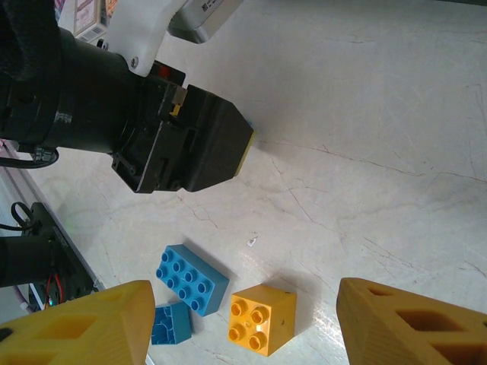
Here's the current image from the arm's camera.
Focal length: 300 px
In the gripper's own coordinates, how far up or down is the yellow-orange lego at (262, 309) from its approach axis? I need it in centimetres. down: 8.2
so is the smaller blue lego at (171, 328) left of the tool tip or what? yes
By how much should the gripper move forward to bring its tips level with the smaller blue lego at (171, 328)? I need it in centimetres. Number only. 11.1
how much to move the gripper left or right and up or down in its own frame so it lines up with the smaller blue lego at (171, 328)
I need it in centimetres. left: 6.3; down: 15.9
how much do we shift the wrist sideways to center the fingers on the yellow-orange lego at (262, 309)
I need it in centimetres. right: 1.3
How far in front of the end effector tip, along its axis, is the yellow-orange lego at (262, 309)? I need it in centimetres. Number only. 6.6
